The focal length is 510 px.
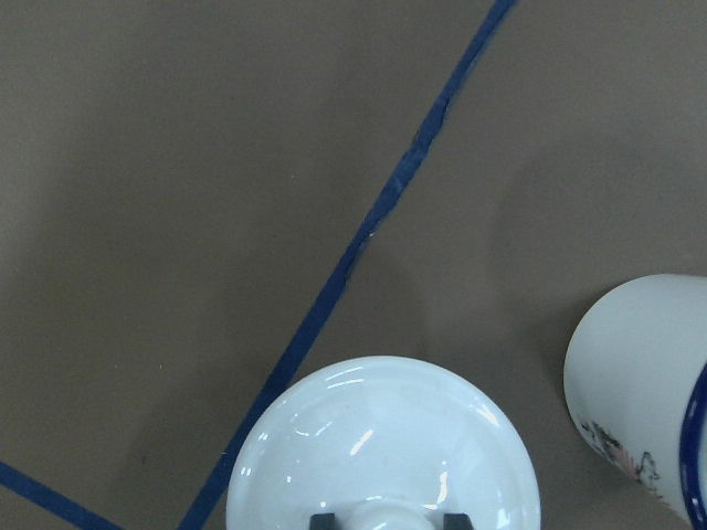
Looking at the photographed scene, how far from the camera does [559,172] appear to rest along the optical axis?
0.806 ft

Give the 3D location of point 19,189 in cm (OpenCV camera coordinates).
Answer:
(-15.6, -3.6, 23.9)

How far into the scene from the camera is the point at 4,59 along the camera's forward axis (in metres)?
0.237

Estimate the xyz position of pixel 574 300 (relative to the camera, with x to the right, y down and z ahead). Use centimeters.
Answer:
(10.7, 1.6, 24.9)

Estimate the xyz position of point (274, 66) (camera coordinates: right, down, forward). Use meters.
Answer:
(-0.037, -0.094, 0.239)

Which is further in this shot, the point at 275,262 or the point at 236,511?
the point at 275,262

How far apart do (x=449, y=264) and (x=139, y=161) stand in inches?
6.05

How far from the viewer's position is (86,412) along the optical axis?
9.62 inches

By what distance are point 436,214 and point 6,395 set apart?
0.730 feet

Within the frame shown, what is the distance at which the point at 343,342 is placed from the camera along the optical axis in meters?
0.246

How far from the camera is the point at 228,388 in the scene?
24.6 cm

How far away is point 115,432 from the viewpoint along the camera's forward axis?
0.804ft

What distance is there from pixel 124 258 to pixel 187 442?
0.093 m

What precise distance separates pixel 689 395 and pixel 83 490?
10.18 inches

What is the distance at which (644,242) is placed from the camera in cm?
24.8

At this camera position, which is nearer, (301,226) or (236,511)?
(236,511)

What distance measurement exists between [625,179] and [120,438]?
0.894 ft

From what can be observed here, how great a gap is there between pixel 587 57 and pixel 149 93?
0.207 m

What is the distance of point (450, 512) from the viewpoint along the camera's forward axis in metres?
0.170

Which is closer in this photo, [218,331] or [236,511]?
[236,511]

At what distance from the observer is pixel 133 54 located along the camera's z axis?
23.8 centimetres
